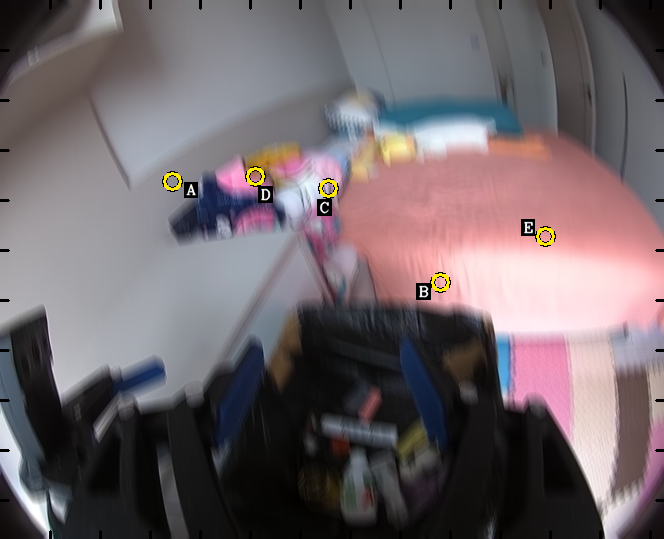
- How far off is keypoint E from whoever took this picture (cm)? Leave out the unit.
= 59.4
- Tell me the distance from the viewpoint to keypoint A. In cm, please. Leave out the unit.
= 64.9
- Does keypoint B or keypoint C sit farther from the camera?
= keypoint C
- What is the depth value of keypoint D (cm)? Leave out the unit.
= 63.4
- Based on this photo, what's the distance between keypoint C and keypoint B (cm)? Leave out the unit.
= 54.1
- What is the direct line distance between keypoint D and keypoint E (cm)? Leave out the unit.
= 90.3
